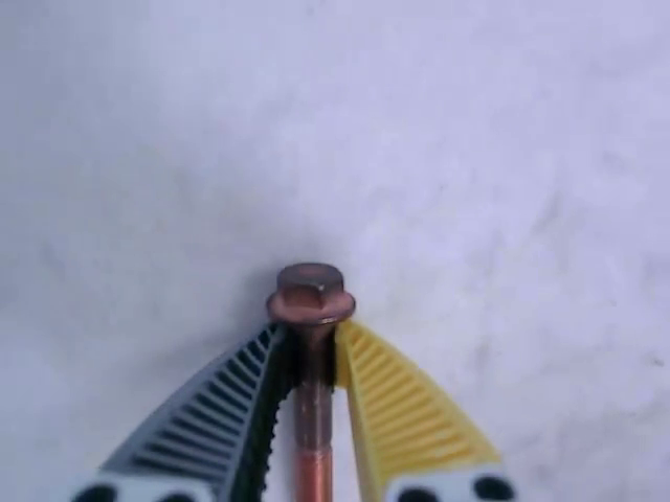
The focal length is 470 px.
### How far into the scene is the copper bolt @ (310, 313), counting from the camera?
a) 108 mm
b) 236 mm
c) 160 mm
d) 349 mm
a) 108 mm

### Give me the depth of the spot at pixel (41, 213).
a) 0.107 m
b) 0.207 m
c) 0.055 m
a) 0.107 m

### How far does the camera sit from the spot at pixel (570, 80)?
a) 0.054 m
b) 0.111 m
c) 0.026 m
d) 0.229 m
b) 0.111 m

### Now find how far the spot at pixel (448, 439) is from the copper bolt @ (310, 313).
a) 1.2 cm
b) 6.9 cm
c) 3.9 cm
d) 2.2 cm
c) 3.9 cm

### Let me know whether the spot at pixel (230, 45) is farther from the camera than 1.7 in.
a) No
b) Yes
b) Yes

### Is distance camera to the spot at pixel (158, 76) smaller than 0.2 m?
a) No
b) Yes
b) Yes

